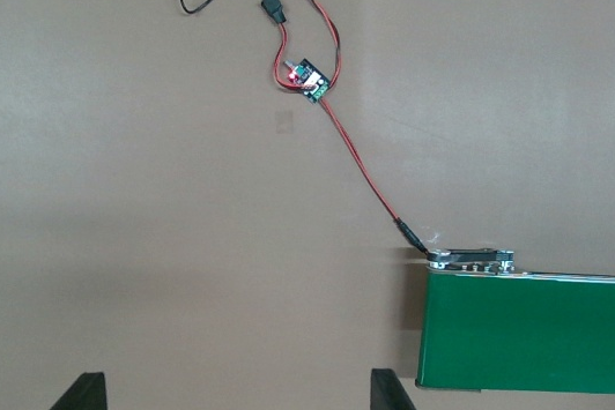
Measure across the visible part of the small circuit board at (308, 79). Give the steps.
True span ≈ 5.2 cm
Opposite edges: (294, 64), (322, 93)
Span in pixels = sqrt((322 - 294)^2 + (93 - 64)^2) = 40 px
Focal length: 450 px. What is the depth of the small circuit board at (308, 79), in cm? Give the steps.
Depth = focal length * true span / span in pixels = 450 * 5.2 / 40 = 58.5 cm
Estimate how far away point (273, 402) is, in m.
0.642
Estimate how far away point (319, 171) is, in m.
0.604
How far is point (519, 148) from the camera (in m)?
0.605
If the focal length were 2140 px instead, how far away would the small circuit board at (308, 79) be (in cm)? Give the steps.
Depth = focal length * true span / span in pixels = 2140 * 5.2 / 40 = 278.2 cm
